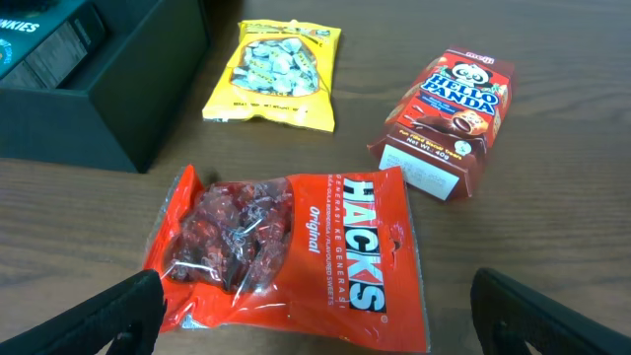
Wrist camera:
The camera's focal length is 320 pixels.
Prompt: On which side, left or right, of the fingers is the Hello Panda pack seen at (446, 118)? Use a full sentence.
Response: Compared with the jaws, the Hello Panda pack seen at (446, 118) is off to the right.

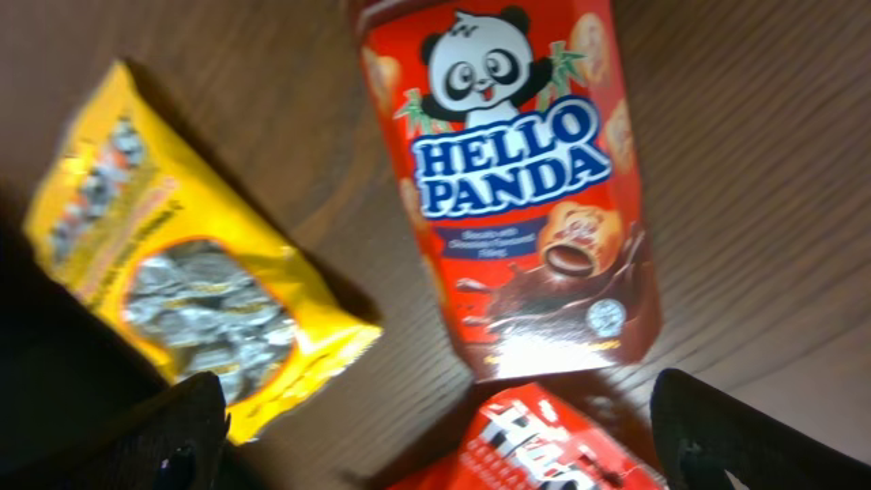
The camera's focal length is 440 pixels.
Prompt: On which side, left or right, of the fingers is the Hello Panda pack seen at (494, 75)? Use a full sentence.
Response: Compared with the jaws, the Hello Panda pack seen at (494, 75) is off to the right.

